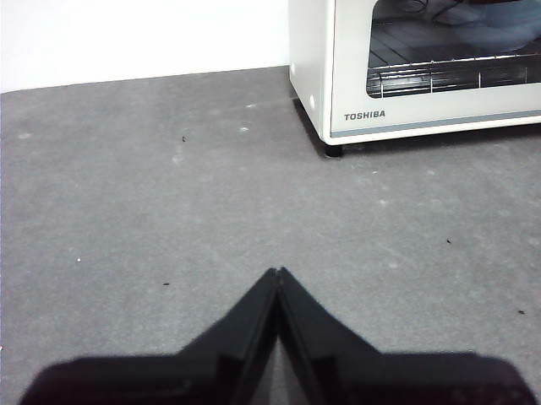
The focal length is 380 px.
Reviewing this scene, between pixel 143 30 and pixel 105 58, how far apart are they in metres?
0.080

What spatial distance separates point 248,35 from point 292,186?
39.0 cm

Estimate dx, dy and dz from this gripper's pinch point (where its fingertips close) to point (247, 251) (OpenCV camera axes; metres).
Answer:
(-0.023, 0.012, 0.168)

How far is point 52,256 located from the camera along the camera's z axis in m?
0.305

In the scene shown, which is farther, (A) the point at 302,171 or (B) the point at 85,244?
(A) the point at 302,171

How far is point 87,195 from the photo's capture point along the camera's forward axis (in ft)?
1.228

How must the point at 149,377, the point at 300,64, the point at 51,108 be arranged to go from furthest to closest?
the point at 51,108
the point at 300,64
the point at 149,377

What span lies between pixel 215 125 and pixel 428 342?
1.205 ft

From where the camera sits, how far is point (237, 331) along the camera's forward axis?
0.088 metres

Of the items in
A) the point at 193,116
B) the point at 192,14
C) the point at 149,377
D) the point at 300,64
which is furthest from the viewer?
the point at 192,14

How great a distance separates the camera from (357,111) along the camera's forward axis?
1.220 ft

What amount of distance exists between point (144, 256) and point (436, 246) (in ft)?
0.742

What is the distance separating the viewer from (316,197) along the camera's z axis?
14.05 inches

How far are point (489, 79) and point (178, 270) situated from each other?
0.336 meters

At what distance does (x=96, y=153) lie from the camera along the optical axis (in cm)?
44.6

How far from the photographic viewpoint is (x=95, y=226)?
1.098ft

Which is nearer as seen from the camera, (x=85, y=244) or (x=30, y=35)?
(x=85, y=244)

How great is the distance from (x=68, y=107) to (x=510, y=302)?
59.2 cm

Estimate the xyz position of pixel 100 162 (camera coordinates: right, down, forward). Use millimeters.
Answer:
(-197, -45, 428)

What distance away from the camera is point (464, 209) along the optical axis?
333mm

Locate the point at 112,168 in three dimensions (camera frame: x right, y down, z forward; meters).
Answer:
(-0.177, -0.038, 0.417)

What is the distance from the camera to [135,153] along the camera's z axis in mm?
442

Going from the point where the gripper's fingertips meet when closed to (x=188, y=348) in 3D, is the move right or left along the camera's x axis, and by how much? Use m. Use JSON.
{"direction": "left", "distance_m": 0.019}

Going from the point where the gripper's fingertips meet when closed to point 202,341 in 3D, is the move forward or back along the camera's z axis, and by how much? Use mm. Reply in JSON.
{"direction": "back", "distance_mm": 49}

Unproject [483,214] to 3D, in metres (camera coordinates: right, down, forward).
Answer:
(0.174, 0.010, 0.326)

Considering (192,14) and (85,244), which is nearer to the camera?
(85,244)

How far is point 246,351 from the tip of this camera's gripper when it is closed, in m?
0.054
